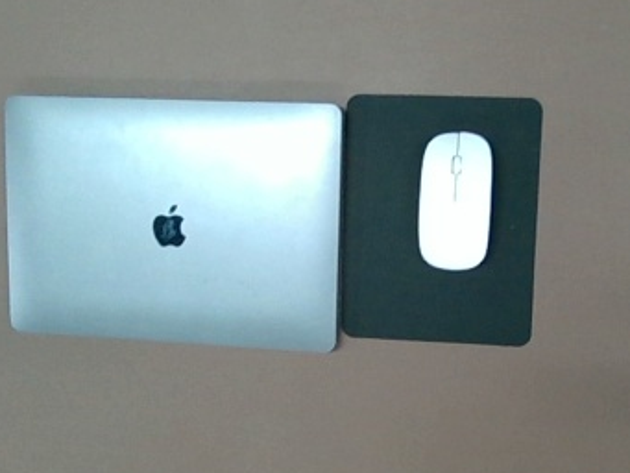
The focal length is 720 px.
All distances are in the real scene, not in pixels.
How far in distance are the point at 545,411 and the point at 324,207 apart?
25.8 cm

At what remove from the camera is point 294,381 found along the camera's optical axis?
64.4 centimetres

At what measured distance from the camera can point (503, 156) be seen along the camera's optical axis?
1.917 ft

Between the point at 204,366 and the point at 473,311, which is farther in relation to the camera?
the point at 204,366

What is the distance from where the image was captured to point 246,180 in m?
0.630

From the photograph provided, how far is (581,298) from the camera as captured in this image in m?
0.576

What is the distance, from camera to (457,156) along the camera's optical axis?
1.895ft

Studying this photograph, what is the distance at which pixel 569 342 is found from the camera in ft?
1.906

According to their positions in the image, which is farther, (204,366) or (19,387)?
(19,387)

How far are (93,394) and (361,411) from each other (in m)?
0.251

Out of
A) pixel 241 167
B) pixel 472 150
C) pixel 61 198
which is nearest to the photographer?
pixel 472 150

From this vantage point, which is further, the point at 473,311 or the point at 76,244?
the point at 76,244

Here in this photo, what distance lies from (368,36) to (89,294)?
1.107ft

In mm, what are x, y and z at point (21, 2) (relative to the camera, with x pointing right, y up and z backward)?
(-254, 205, -683)

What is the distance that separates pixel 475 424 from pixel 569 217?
0.645 ft

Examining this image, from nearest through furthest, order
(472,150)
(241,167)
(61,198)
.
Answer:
(472,150) → (241,167) → (61,198)

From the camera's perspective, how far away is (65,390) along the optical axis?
2.296 feet

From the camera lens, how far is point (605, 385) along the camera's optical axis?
1.889 ft

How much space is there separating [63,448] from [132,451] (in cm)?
6.8

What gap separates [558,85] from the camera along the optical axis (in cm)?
57.1

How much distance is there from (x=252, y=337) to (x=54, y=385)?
0.202m

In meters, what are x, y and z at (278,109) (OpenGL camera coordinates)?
(-0.029, 0.106, -0.619)

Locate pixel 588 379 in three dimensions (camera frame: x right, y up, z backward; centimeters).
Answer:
(23.2, -12.2, -57.9)
